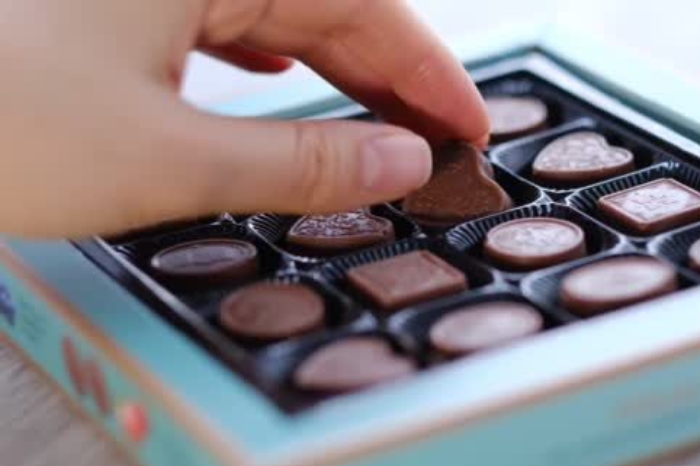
**How far is the round chocolate located at (352,366) away from the chocolate candy located at (407,279)? (in cm) Roughly is fine.**
4 cm

**Say the depth of the round chocolate located at (352,366). (in cm) Roughly is fine.**
47 cm

**Please report the distance between the lens and the chocolate candy located at (407,279). (in cm) Roughly is fine.**
51 cm

**How much is the distance from the chocolate with embossed design located at (657,206) to pixel (683,328)? (in cm) Roughly is fine.**
7 cm

**Estimate the distance between the camera and the chocolate with embossed design located at (657,206). (in cm) Roughly is fine.**
54 cm

